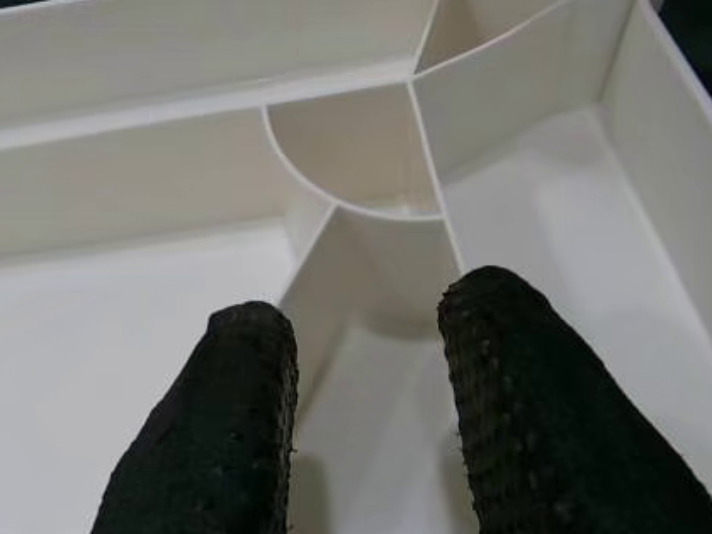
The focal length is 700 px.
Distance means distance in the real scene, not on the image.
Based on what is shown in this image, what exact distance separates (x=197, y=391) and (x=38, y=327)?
0.088 metres

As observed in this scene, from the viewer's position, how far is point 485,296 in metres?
0.087

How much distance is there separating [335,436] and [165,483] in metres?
0.066

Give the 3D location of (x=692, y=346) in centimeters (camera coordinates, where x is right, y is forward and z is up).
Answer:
(6.3, 13.1, -1.5)

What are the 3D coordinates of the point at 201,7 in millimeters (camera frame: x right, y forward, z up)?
(-35, 153, 59)

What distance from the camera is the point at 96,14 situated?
5.92 inches

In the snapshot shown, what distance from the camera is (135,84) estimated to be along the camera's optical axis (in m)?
0.162

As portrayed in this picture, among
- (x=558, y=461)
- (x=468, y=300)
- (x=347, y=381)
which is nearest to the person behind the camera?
(x=558, y=461)

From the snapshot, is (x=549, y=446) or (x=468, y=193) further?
(x=468, y=193)

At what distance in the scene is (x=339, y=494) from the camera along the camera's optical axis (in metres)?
0.118

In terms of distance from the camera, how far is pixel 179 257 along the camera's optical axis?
0.153m

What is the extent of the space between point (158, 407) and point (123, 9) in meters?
0.112

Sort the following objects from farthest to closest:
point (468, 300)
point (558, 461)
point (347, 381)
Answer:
point (347, 381), point (468, 300), point (558, 461)

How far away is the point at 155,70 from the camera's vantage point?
161 mm

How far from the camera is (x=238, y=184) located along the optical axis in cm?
15.1

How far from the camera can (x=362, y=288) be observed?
128 millimetres

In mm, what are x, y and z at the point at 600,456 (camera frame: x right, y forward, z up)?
(22, 63, -17)

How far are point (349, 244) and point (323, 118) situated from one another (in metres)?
0.033

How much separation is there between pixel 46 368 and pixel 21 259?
32 mm

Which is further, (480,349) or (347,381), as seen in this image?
(347,381)

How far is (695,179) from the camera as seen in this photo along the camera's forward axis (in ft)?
0.428

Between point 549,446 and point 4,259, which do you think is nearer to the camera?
point 549,446

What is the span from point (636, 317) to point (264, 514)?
3.80 inches
